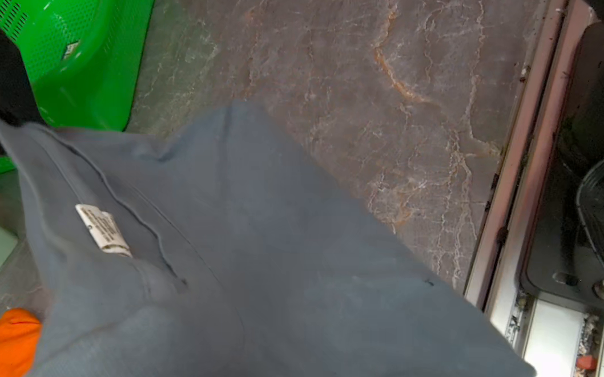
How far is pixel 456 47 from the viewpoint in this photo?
34.9 centimetres

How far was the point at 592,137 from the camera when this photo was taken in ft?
0.769

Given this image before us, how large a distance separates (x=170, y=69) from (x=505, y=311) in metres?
0.367

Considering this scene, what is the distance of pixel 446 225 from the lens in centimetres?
26.1

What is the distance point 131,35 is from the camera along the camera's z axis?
1.308 ft

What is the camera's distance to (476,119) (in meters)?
0.304

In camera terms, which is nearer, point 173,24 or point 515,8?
point 515,8

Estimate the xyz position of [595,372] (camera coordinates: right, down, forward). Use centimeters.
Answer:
(14.2, 8.6, 20.3)

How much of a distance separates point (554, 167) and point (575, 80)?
0.068 metres

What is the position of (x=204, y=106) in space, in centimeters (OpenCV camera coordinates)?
(-9.5, -7.2, 37.1)

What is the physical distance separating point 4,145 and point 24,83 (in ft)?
0.105

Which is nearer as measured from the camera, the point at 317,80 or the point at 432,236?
the point at 432,236

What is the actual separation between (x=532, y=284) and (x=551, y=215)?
0.043 m

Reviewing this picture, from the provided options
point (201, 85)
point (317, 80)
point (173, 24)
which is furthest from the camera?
point (173, 24)

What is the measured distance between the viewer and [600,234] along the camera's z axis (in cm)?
21.7

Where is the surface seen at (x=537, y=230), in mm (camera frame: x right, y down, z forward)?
(131, 25, 240)

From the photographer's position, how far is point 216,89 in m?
0.383

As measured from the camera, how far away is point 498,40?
0.345m

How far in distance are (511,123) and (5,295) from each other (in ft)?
1.353

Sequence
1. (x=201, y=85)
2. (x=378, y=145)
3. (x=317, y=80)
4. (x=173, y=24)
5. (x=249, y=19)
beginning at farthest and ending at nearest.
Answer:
(x=173, y=24) > (x=249, y=19) > (x=201, y=85) > (x=317, y=80) > (x=378, y=145)

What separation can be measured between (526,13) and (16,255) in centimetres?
46.9

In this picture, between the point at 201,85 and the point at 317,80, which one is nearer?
the point at 317,80

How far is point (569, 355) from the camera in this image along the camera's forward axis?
0.687ft
